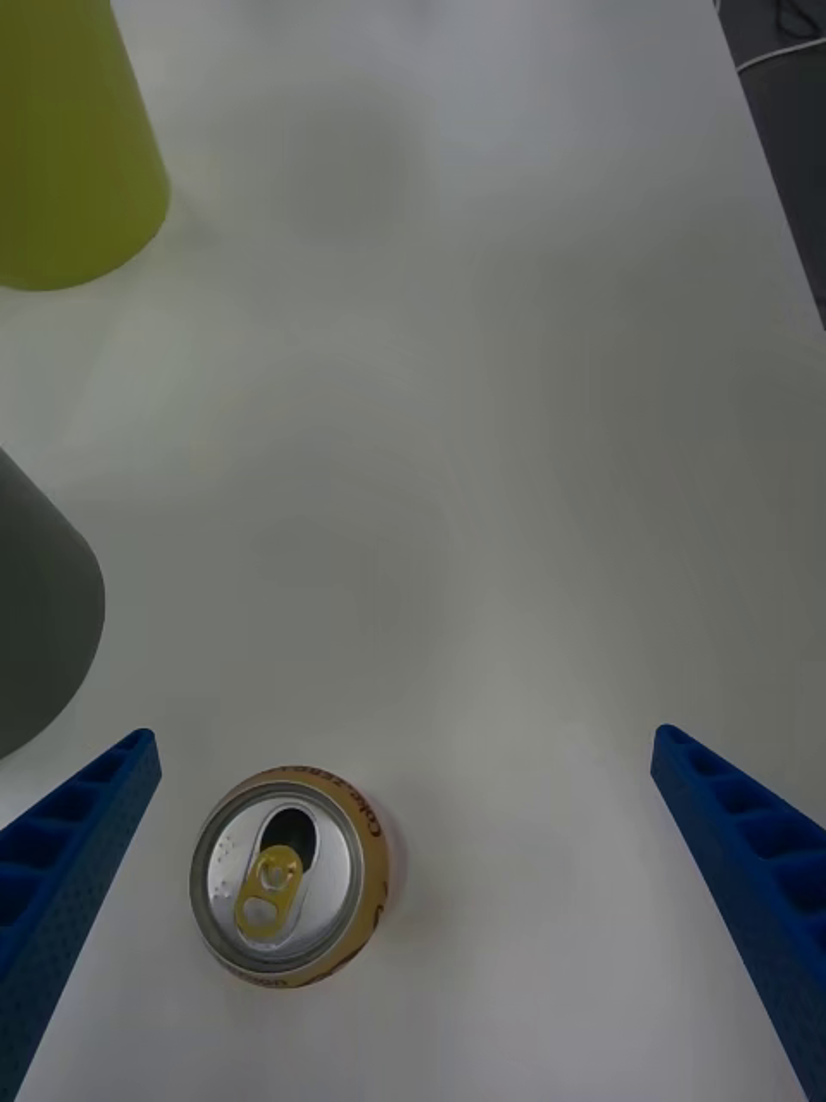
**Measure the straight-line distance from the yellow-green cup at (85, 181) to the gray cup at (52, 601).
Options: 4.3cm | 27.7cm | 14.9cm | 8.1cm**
27.7cm

